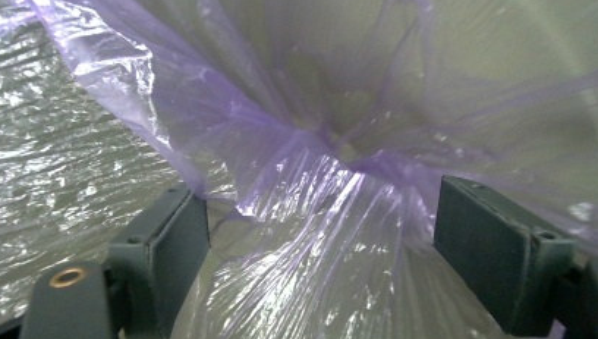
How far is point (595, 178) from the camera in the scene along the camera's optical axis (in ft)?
0.333

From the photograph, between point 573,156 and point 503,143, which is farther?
point 503,143

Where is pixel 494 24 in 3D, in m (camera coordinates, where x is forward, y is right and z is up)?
(0.124, 0.076, 0.056)

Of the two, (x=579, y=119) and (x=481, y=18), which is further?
(x=481, y=18)

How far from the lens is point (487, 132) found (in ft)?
0.462

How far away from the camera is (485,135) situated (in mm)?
142

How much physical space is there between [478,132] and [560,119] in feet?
0.114

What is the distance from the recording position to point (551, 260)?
63mm

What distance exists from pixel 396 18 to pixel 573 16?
6.7 centimetres

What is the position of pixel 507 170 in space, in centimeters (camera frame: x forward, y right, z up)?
(12.4, 8.1, -0.1)

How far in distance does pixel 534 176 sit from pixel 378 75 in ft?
0.304

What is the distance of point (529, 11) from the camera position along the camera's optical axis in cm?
11.3

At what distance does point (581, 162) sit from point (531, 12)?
5.4 centimetres

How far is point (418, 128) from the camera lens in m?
0.176

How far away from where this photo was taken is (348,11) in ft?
0.516

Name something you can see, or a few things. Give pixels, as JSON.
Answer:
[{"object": "bag", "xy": [307, 176]}]

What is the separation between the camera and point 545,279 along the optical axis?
2.51 inches

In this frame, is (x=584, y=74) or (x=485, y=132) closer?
(x=584, y=74)
